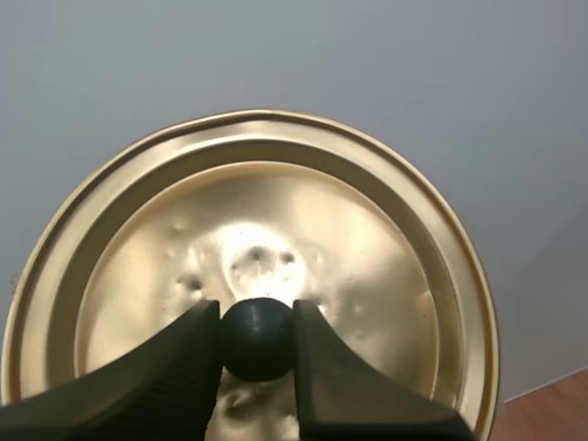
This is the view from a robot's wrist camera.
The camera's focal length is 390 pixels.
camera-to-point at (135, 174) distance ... 144 millimetres.
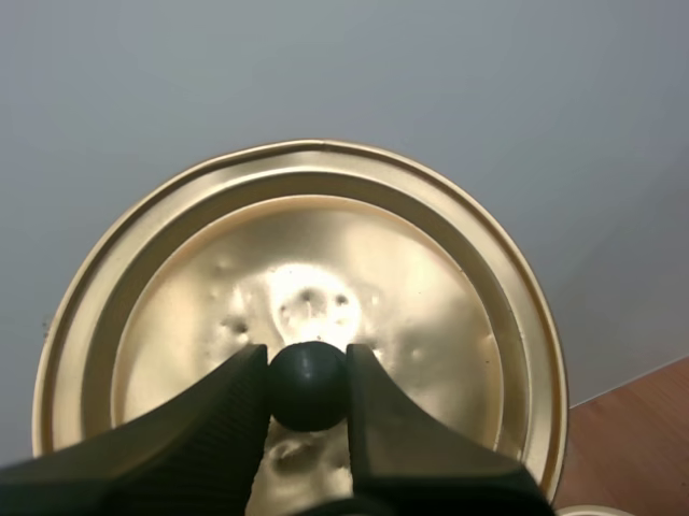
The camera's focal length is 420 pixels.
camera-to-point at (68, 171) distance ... 255 millimetres.
